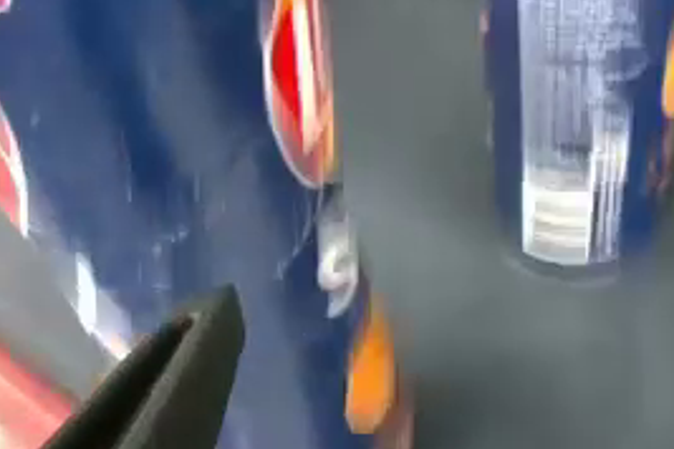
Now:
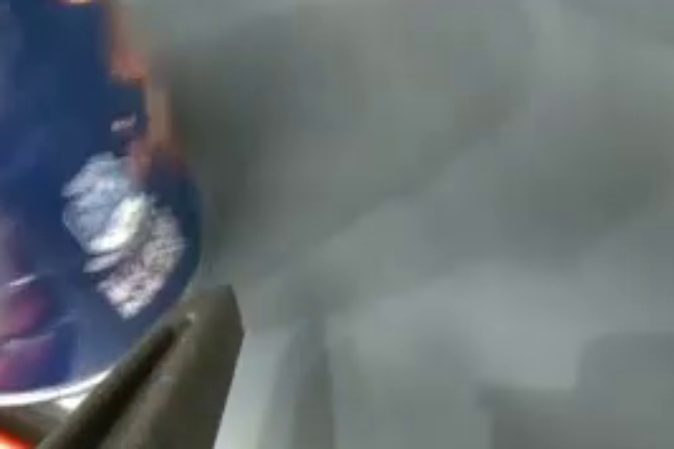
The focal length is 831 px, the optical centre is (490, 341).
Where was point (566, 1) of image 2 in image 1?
out of view
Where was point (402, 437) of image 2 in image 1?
out of view
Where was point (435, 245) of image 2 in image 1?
out of view
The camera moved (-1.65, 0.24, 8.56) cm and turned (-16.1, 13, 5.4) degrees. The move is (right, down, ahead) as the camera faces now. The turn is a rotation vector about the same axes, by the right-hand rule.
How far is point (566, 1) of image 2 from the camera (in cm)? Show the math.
Match in image 1: out of view, so can't triangulate
Depth ≈ 19.4 cm
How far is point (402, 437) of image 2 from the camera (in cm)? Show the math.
Match in image 1: out of view, so can't triangulate
Depth ≈ 14.9 cm
